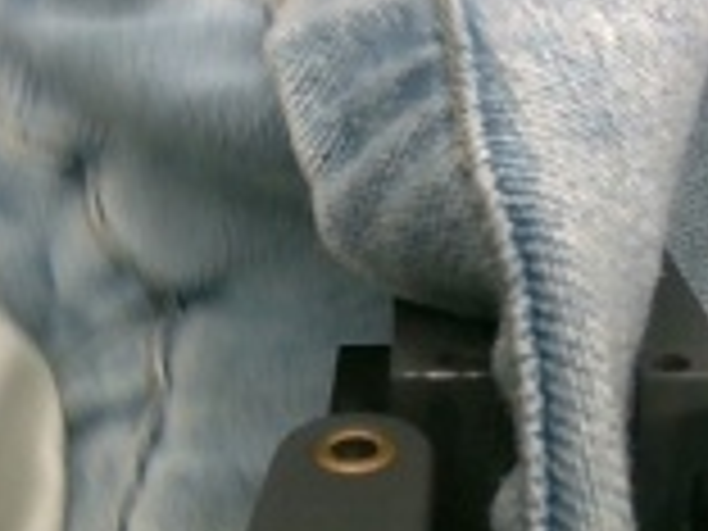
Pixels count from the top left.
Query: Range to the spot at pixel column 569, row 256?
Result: 8.6 centimeters
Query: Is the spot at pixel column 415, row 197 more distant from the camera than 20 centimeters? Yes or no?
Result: No
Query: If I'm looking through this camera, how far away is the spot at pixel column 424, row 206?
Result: 9.4 centimeters
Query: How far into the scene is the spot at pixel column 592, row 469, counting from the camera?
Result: 8.1 centimeters
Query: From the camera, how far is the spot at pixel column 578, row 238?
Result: 8.7 centimeters
